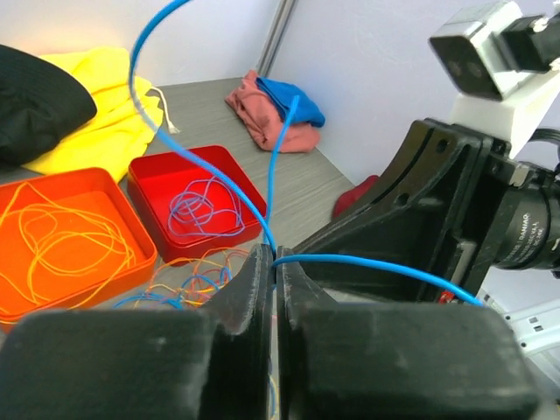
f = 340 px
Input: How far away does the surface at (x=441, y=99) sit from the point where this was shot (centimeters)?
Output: Roughly 67.6 cm from the viewpoint.
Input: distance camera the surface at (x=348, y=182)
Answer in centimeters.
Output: Close to 82.5 cm.
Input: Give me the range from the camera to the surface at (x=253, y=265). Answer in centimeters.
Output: That's 11.4 cm.
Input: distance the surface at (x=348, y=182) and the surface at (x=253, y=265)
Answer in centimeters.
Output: About 73.7 cm.
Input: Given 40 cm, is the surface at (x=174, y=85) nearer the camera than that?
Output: No
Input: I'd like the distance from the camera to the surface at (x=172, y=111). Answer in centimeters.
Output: The depth is 74.7 cm.
